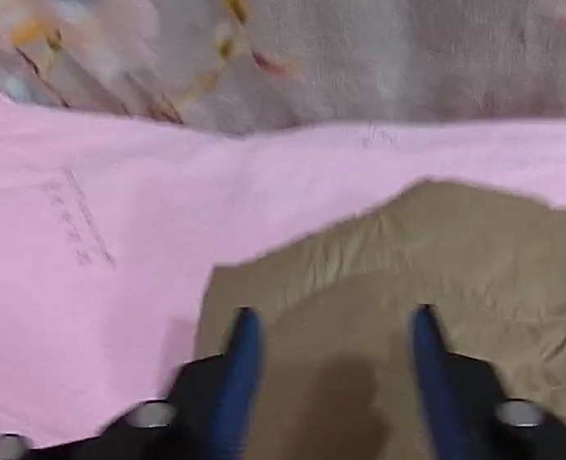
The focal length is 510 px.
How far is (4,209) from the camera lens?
0.337m

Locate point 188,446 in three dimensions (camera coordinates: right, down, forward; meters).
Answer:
(-0.016, 0.036, 0.079)

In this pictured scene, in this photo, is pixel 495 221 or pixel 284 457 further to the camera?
pixel 495 221

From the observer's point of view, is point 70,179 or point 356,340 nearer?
point 356,340

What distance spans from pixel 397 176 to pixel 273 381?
224 mm

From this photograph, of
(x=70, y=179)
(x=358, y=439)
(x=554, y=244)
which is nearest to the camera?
(x=358, y=439)

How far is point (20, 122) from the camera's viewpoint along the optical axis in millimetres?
403

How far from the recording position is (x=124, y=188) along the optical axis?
363 millimetres

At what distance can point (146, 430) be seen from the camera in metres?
0.077

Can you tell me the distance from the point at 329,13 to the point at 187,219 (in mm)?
172

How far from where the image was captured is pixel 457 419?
80 mm

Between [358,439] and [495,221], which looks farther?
[495,221]

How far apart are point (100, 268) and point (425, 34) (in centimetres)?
27.1

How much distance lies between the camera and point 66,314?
11.64 inches

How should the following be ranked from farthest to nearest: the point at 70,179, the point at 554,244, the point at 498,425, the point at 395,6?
the point at 70,179 > the point at 395,6 > the point at 554,244 > the point at 498,425

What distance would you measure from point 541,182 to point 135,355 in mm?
284

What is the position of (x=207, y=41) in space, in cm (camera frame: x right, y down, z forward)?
(-5.9, -14.0, 35.8)

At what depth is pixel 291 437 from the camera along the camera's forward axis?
140mm

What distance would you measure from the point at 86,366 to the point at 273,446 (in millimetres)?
177

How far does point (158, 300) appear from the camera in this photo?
0.307m

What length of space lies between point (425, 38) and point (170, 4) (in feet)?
0.608

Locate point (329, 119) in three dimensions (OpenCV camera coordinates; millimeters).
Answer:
(37, -88, 397)

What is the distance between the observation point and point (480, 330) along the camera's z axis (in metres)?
0.144
